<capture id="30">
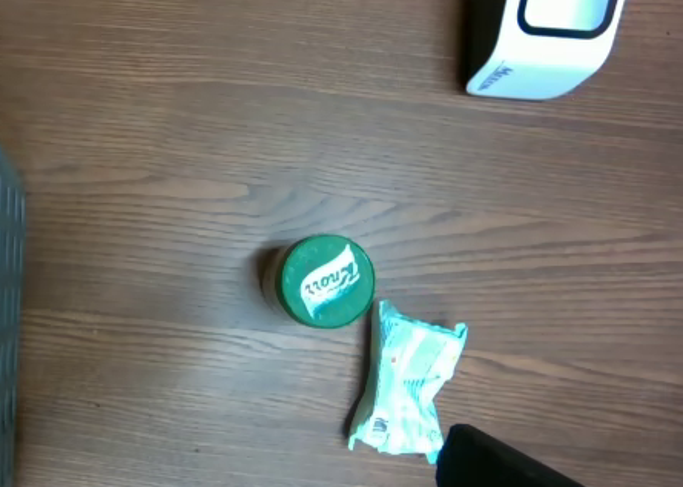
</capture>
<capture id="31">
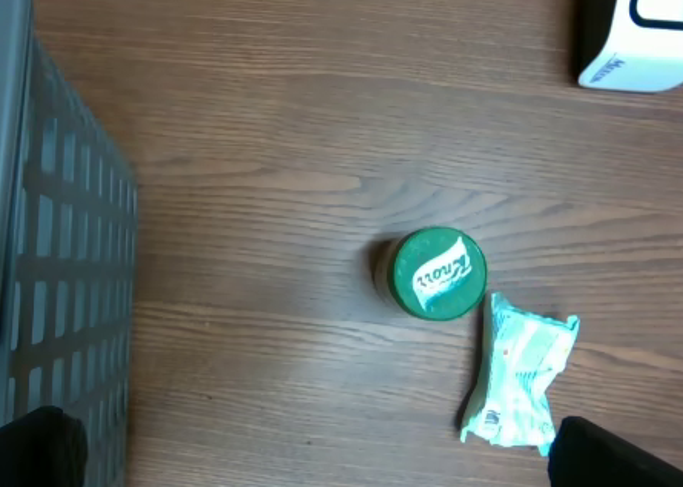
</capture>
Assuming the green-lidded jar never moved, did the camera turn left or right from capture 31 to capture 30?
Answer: Right
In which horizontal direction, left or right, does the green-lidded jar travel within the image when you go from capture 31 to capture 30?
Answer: Left
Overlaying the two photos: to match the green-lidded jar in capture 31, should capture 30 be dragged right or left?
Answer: Right
